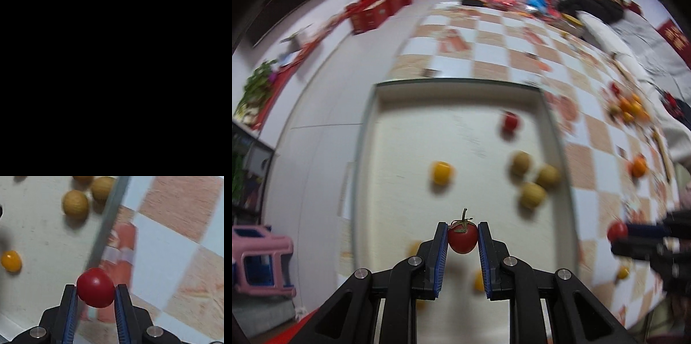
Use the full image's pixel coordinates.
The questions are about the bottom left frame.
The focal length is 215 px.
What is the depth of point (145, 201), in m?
0.192
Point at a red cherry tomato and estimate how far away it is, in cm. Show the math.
Pixel: (95, 287)
Edges: (84, 271), (107, 306)
Apparent span = sqrt((107 - 84)^2 + (306 - 271)^2) = 42 px
Actual span: about 2.5 cm
Depth = focal length * actual span / apparent span = 215 * 2.5 / 42 = 12.8 cm
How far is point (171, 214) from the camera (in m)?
0.182
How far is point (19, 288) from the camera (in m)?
0.227
